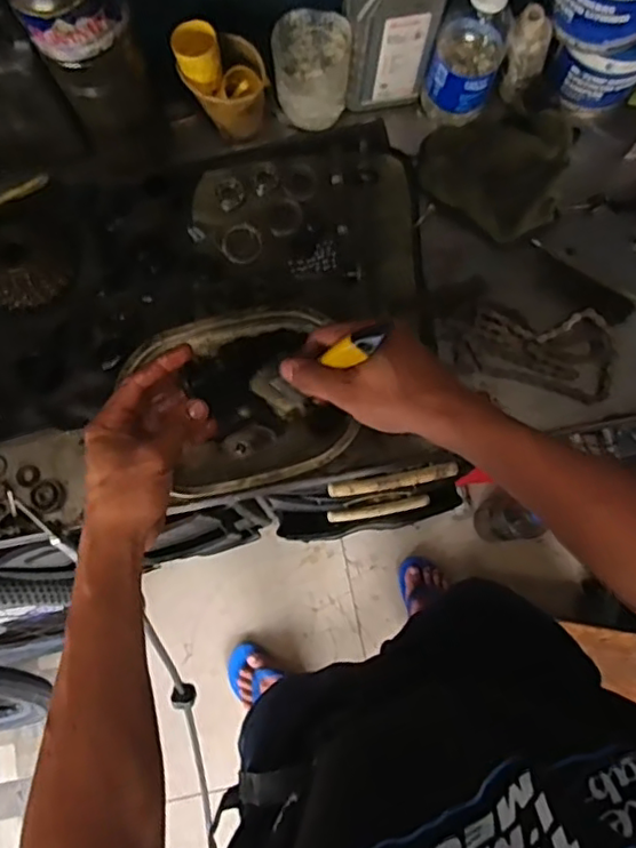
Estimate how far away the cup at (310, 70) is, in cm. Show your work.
Opposite edges: (309, 8), (309, 131)
True size ≈ 11.8 cm
Size in the image = 131 - 8 = 123 px
Focal length ≈ 660 px
Distance = focal length * true size / size in the image = 660 * 11.8 / 123 = 63.3 cm
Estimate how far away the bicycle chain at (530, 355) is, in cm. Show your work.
Opposite edges: (463, 336), (610, 379)
True size ≈ 14.4 cm
Size in the image = sqrt((610 - 463)^2 + (379 - 336)^2) = 153 px
Distance = focal length * true size / size in the image = 660 * 14.4 / 153 = 62.1 cm
